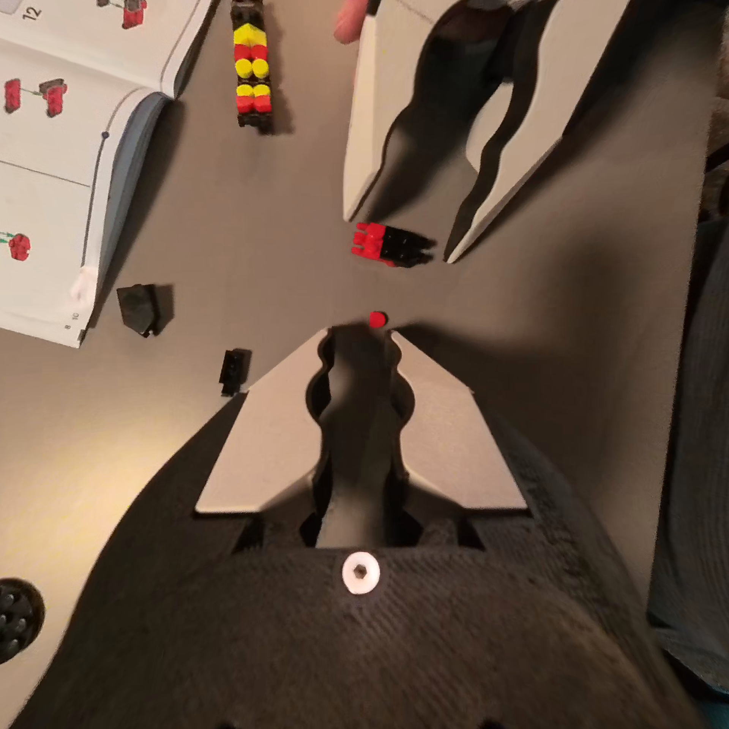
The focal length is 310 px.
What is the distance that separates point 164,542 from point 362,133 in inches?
5.62

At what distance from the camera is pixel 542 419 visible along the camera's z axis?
0.529 feet

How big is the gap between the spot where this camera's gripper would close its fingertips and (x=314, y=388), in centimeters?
6.1

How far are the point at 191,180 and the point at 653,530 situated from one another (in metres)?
0.30

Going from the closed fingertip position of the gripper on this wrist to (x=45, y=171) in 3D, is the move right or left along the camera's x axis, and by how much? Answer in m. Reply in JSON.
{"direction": "left", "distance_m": 0.140}

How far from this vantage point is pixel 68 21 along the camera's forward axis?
15.3 cm

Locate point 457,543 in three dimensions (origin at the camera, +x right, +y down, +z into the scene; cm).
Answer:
(2.0, 3.8, 6.5)

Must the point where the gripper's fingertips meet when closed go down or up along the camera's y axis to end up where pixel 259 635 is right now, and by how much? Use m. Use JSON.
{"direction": "down", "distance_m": 0.054}

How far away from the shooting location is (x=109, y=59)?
0.501 feet

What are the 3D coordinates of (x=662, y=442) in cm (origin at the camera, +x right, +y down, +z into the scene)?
(16.1, 4.2, 16.6)

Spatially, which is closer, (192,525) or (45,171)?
(192,525)

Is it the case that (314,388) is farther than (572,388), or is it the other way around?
(572,388)

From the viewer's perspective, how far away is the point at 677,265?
0.579 ft

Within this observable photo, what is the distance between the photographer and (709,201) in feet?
3.00

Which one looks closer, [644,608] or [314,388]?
[314,388]

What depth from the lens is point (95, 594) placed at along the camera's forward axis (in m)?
0.05

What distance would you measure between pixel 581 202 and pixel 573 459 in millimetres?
144

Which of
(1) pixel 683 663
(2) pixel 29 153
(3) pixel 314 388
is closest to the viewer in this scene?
(3) pixel 314 388

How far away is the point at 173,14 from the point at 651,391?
1.063ft

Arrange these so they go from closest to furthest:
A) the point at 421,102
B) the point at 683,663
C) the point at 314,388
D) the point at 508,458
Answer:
1. the point at 508,458
2. the point at 314,388
3. the point at 421,102
4. the point at 683,663

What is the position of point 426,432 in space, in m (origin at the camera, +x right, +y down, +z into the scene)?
(0.016, 0.018, 0.081)

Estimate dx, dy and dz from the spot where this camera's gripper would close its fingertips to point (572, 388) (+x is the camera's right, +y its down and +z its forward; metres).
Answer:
(0.111, 0.028, 0.012)

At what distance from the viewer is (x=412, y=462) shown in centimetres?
7.3

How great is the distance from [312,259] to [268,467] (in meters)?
0.12

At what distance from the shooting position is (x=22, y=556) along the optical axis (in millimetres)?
133

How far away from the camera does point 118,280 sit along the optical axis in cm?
14.8

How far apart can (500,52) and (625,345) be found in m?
0.16
